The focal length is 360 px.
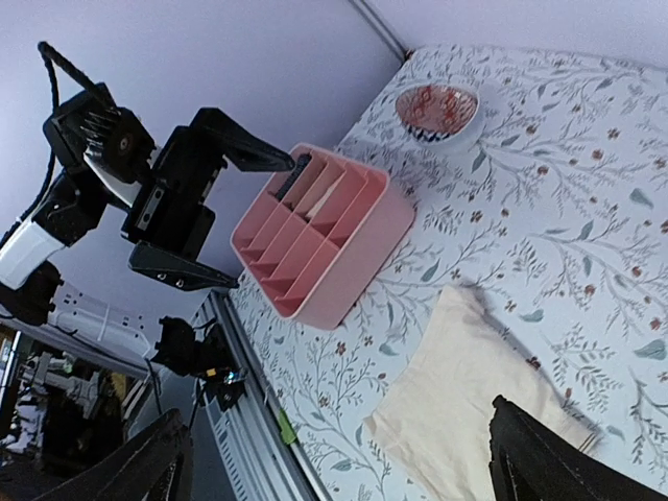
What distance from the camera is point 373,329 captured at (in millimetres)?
453

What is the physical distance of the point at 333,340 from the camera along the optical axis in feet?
1.607

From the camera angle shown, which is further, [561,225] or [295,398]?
[295,398]

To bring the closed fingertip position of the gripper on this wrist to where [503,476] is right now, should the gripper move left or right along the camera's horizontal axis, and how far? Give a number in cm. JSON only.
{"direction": "right", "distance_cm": 4.8}

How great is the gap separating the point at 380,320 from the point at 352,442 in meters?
0.159

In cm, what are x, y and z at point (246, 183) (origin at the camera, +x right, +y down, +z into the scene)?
(-19.1, -14.0, 74.3)

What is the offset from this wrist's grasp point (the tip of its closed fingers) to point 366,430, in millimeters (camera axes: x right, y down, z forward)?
(36, 164, 291)

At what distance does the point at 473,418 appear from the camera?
1.020 feet

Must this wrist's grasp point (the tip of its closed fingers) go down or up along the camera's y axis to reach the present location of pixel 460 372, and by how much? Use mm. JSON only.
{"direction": "down", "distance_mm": 73}

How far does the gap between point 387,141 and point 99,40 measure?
0.577m

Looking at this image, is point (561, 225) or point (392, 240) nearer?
point (561, 225)

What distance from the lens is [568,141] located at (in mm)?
368

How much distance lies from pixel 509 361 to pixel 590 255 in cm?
13.8

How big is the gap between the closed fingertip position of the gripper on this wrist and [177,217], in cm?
22.5

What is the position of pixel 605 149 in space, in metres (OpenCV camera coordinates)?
(0.319, -0.116, 0.326)

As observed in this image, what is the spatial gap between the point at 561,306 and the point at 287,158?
0.291 meters

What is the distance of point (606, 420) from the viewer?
0.730 ft

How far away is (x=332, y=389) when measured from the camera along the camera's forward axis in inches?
17.70

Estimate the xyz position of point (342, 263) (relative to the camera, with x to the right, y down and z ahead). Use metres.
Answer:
(0.009, 0.019, 0.444)

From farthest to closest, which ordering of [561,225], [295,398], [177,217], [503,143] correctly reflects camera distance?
[295,398] > [503,143] > [561,225] > [177,217]

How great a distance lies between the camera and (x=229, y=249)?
2.581 feet

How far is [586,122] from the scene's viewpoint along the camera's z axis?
357 mm

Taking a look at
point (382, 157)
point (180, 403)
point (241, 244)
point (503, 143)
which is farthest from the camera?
point (180, 403)

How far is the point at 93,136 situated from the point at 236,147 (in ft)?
0.361

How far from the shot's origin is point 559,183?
357mm

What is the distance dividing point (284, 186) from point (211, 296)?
0.333 metres

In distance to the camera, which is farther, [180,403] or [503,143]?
[180,403]
